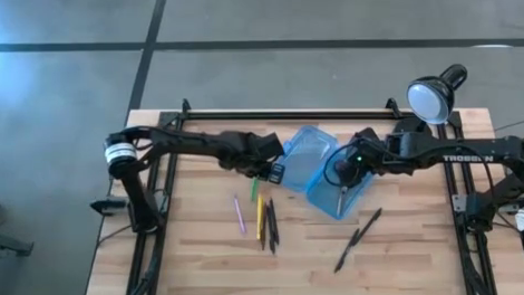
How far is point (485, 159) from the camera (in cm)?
68.5
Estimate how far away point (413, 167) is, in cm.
73.5
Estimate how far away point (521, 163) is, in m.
0.66
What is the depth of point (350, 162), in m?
0.89
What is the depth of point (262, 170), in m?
1.01
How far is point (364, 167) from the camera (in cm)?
89.7
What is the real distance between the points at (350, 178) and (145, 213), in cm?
52.7
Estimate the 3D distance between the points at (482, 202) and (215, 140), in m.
0.67
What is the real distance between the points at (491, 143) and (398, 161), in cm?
17.6
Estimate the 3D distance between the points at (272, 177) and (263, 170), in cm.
3.4
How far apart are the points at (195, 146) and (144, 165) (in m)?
0.11
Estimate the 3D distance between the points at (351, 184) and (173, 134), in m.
0.43
